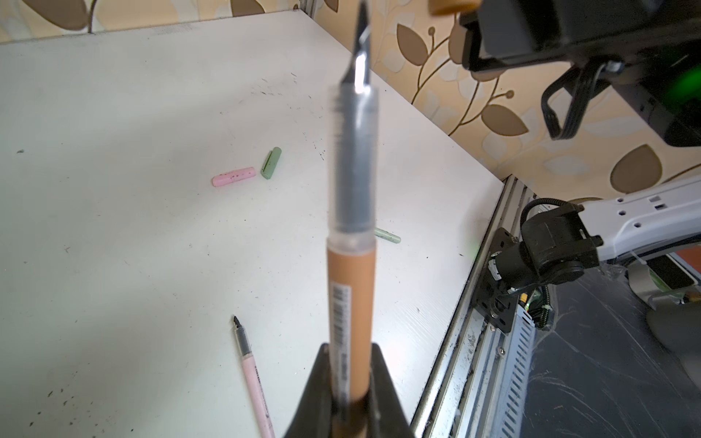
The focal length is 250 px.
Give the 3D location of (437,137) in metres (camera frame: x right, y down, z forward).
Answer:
(0.214, -0.186, 0.599)

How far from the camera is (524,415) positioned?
32.6 centimetres

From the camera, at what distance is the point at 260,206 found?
347 mm

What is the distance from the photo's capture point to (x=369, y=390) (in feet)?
0.233

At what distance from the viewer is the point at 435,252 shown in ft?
1.369

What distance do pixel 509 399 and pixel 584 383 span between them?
165 millimetres

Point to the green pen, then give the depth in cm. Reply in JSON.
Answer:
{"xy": [387, 236], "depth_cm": 39.2}

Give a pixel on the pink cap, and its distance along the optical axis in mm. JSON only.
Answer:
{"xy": [233, 176], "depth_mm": 345}

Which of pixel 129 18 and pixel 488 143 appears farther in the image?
pixel 488 143

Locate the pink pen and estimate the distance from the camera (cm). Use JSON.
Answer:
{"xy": [252, 375], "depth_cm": 24.6}

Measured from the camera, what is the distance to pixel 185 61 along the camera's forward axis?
1.429 feet

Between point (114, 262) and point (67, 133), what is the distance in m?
0.184

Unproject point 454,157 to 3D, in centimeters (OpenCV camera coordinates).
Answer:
(24.9, -13.5, 58.1)

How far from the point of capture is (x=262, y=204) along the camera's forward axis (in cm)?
35.0

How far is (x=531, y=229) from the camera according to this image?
358 millimetres

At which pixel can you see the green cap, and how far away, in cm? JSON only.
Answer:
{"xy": [271, 162], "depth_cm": 37.9}

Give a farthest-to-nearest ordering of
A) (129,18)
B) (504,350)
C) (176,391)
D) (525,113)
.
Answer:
(525,113)
(129,18)
(504,350)
(176,391)

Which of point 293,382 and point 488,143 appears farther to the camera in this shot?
point 488,143

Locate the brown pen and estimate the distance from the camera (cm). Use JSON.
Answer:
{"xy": [351, 296], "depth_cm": 5.4}

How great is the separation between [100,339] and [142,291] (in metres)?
0.047

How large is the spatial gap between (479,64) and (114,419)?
14.48 inches

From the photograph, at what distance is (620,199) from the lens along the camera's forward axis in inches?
12.13
